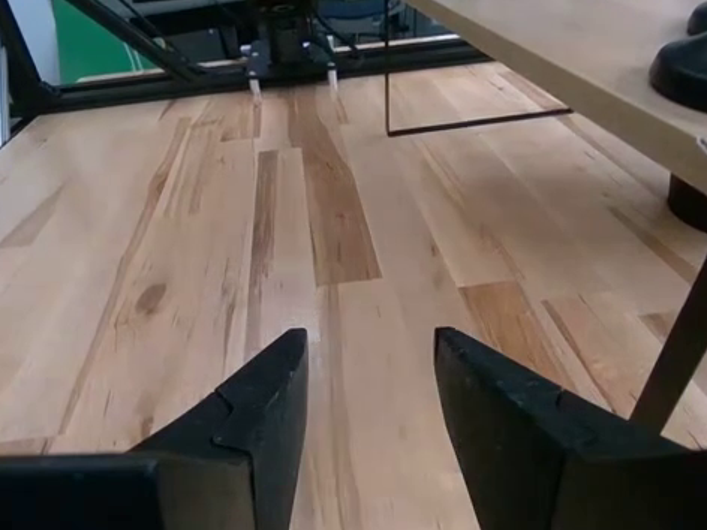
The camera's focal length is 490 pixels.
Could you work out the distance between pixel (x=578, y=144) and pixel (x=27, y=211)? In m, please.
0.515m

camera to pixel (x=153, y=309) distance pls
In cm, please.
31.2cm

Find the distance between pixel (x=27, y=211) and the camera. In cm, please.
43.0cm

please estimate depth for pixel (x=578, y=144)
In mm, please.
465mm

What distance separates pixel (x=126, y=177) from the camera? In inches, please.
18.7in

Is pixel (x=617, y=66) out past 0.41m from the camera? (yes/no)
no

